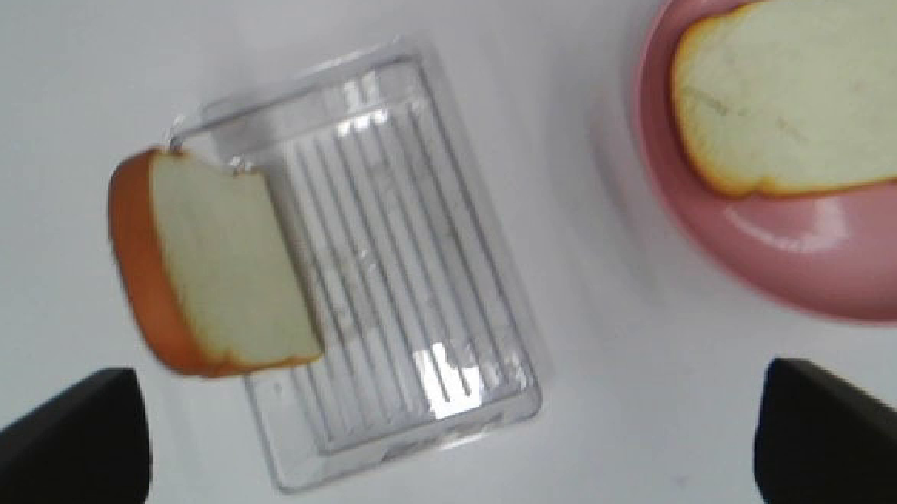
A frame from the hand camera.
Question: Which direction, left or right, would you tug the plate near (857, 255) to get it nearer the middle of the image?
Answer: left

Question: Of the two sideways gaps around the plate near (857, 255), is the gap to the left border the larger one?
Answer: yes

